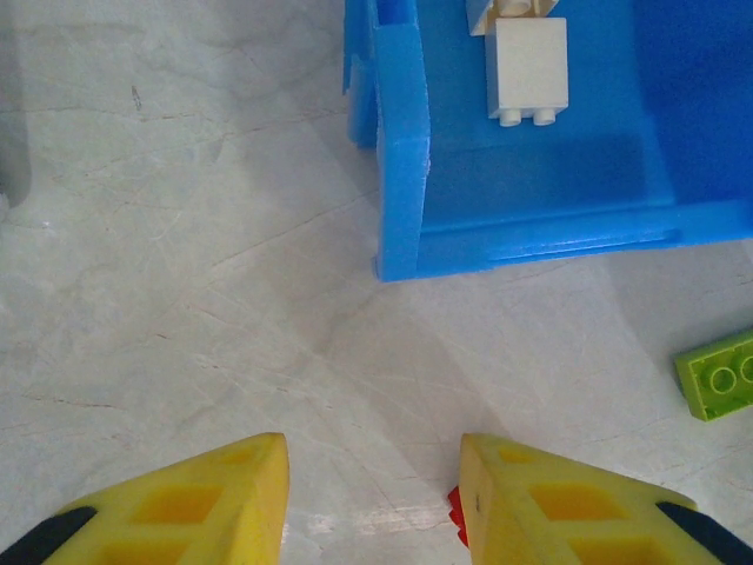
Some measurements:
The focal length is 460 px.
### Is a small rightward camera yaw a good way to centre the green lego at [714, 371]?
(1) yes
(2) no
1

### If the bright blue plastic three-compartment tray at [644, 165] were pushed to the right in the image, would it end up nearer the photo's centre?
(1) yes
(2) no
2

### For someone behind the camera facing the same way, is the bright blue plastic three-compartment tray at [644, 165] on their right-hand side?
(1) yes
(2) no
1

